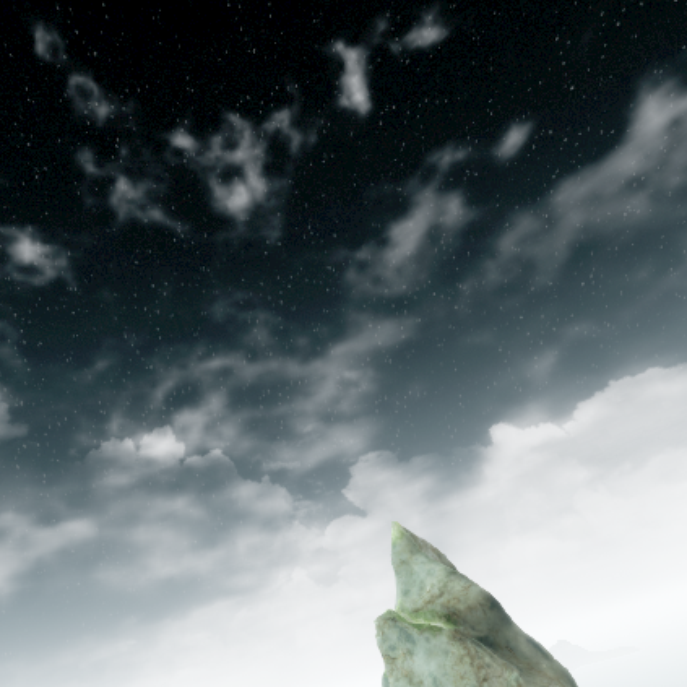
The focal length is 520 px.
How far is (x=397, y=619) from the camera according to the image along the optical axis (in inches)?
1463

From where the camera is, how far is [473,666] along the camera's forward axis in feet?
112

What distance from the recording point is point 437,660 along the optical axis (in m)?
34.8

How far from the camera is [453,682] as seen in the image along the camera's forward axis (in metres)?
33.6

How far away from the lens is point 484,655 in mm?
34801

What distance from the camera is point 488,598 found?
37728 mm

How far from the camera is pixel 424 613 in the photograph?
37507 millimetres

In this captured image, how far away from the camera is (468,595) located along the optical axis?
37928mm
